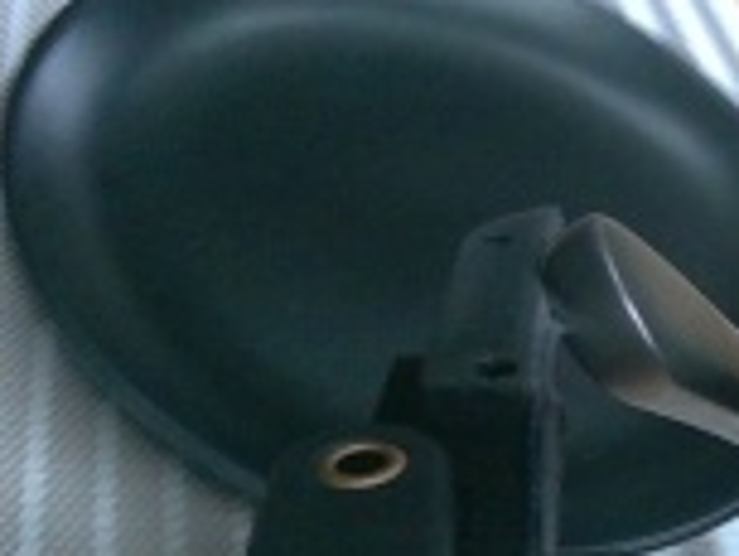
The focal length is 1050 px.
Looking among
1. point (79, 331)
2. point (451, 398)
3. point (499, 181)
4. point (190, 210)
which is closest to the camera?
point (451, 398)

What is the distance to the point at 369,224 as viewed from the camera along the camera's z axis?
0.279 m

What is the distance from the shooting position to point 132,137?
0.890ft

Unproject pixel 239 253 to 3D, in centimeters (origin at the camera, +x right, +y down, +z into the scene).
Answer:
(-2.9, -0.6, 26.2)

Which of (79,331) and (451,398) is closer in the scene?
(451,398)

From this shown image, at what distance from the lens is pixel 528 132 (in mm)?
312

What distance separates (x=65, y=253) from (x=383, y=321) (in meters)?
0.072

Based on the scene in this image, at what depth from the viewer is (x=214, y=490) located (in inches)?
8.93

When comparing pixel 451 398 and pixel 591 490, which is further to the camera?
pixel 591 490

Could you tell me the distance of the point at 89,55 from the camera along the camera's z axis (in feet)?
0.883

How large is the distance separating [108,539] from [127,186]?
0.086 m

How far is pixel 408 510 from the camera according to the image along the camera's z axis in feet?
0.222

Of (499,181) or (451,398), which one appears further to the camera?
(499,181)

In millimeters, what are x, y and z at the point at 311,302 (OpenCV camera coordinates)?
(-12, 6, 258)

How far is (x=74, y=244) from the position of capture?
0.778ft

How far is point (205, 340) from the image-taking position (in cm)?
24.0

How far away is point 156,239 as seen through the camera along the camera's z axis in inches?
10.09

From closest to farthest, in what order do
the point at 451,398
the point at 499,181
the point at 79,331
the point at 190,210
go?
1. the point at 451,398
2. the point at 79,331
3. the point at 190,210
4. the point at 499,181

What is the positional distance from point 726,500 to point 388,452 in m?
0.161

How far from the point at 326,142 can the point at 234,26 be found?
42mm

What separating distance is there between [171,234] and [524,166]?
0.337 feet

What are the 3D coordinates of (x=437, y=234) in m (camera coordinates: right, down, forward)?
(0.019, -0.012, 0.281)

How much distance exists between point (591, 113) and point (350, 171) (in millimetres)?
83
